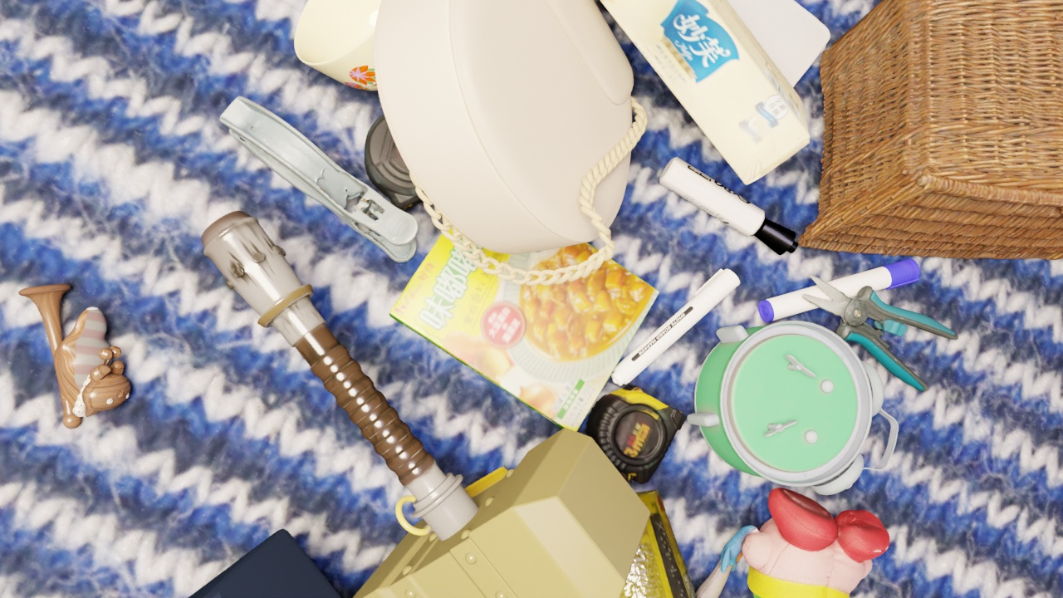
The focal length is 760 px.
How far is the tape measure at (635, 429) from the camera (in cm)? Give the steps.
Opposite edges: (591, 409), (665, 453)
Real span across the view ~ 6.6 cm
Span in the image = sqrt((665 - 591)**2 + (453 - 409)**2) = 86 px
Depth = focal length * real span / span in the image = 760 * 6.6 / 86 = 58.3 cm
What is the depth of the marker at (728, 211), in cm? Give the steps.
Opposite edges: (664, 168), (795, 248)
Real span across the view ~ 12.6 cm
Span in the image = sqrt((795 - 664)**2 + (248 - 168)**2) = 153 px
Depth = focal length * real span / span in the image = 760 * 12.6 / 153 = 62.6 cm
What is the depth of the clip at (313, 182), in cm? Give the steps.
Opposite edges: (226, 107), (416, 250)
Real span across the view ~ 17.6 cm
Span in the image = sqrt((416 - 226)**2 + (250 - 107)**2) = 238 px
Depth = focal length * real span / span in the image = 760 * 17.6 / 238 = 56.2 cm
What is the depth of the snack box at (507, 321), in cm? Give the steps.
Opposite edges: (432, 247), (615, 367)
Real span across the view ~ 17.0 cm
Span in the image = sqrt((615 - 432)**2 + (367 - 247)**2) = 219 px
Depth = focal length * real span / span in the image = 760 * 17.0 / 219 = 59.0 cm
